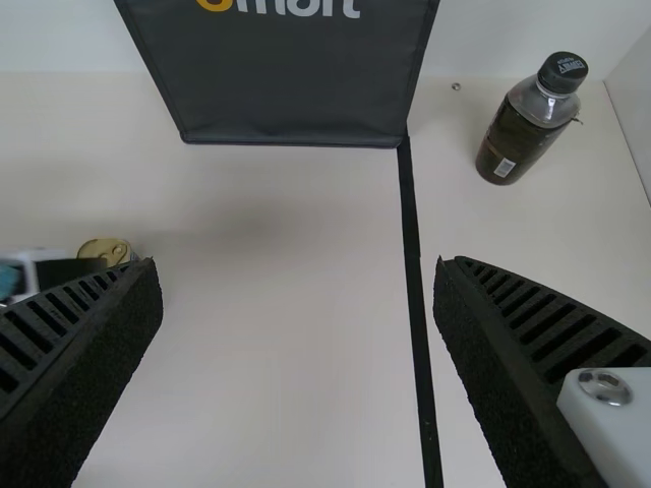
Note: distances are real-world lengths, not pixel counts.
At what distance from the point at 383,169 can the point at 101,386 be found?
476 mm

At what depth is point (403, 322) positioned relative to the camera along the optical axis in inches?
17.18

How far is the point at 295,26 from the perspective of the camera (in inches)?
15.07

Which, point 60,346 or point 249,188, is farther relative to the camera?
point 249,188

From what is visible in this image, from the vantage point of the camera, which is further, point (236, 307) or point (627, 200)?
point (627, 200)

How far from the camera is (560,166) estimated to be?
1.730 feet

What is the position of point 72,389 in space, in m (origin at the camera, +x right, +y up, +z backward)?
(-0.046, -0.027, -0.072)

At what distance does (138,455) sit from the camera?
1.244 ft

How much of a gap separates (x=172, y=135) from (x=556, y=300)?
0.553 meters

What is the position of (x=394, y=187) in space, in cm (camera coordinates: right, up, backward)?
(8.7, 7.1, -51.1)

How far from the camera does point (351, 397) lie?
1.324ft

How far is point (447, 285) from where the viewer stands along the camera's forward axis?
0.343 ft

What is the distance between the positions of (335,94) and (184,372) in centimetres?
34.8

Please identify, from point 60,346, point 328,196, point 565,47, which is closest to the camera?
point 60,346

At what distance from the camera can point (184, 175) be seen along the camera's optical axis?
51.8 cm

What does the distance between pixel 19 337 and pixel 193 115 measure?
0.473 meters

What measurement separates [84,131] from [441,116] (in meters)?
0.498

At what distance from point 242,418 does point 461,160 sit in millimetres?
410

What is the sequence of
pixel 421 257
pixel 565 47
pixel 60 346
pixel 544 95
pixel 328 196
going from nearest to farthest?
pixel 60 346
pixel 544 95
pixel 421 257
pixel 328 196
pixel 565 47

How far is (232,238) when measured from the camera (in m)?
0.479

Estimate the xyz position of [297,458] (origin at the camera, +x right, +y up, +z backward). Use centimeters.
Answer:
(-2.8, -20.5, -37.9)

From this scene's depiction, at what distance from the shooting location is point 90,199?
501 millimetres

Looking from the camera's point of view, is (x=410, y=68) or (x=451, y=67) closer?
(x=410, y=68)
